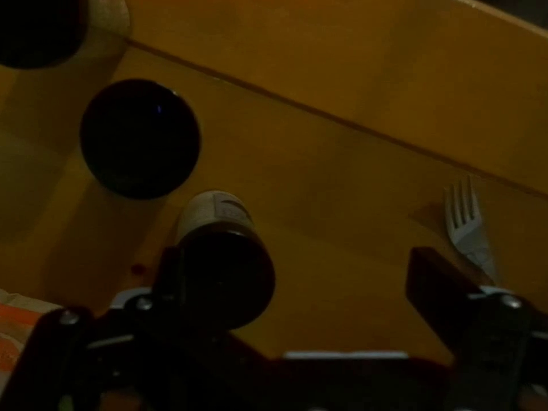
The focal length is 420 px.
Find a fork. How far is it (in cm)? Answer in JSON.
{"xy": [474, 240], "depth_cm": 25.9}
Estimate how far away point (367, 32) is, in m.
0.232
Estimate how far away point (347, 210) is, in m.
0.257
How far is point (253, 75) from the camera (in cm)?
23.6
